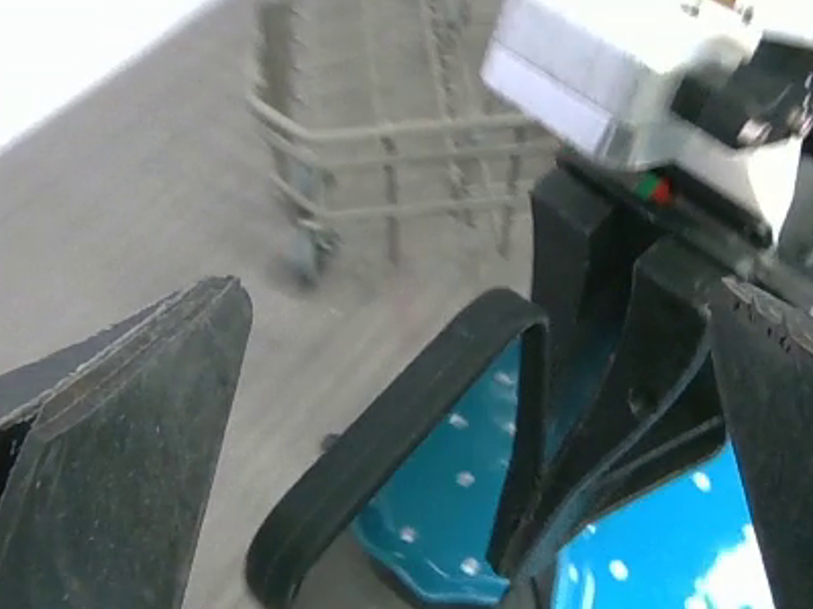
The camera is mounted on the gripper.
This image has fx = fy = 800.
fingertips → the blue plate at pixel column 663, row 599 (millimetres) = 289
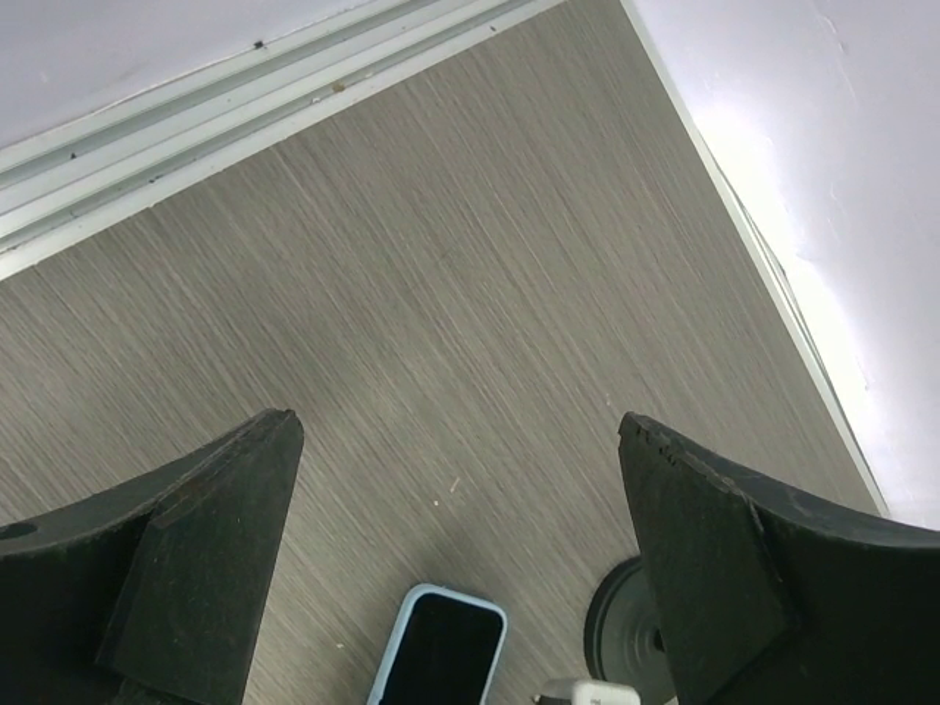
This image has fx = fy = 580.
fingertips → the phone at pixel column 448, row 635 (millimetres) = 270
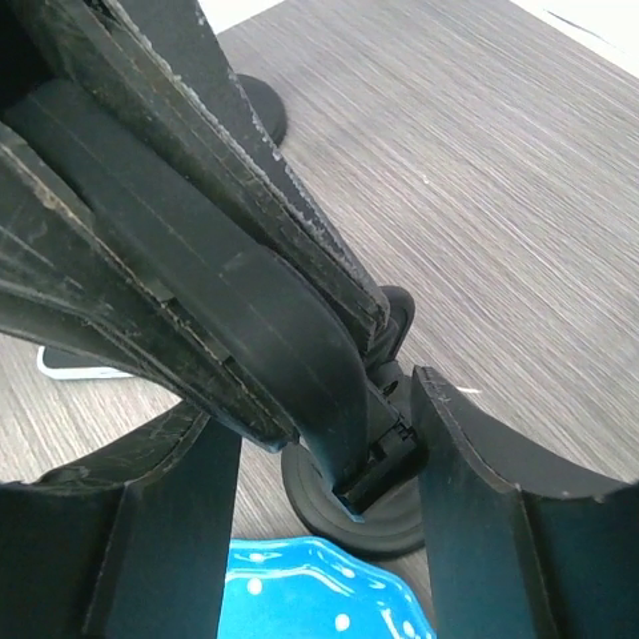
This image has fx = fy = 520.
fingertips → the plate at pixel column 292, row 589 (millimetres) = 182
